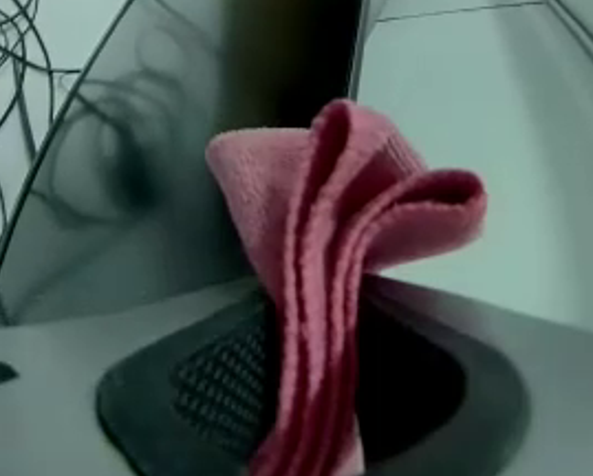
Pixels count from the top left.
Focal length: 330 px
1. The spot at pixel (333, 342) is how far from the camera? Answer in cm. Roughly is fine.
About 10cm.
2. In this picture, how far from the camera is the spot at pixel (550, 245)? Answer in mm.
About 519mm.
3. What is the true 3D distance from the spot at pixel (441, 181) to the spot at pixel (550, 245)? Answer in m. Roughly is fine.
About 0.58m.
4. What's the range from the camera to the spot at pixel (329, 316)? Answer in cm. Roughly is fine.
About 10cm.
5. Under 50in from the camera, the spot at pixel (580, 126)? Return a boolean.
True
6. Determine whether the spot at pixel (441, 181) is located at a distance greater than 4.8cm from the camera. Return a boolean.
True
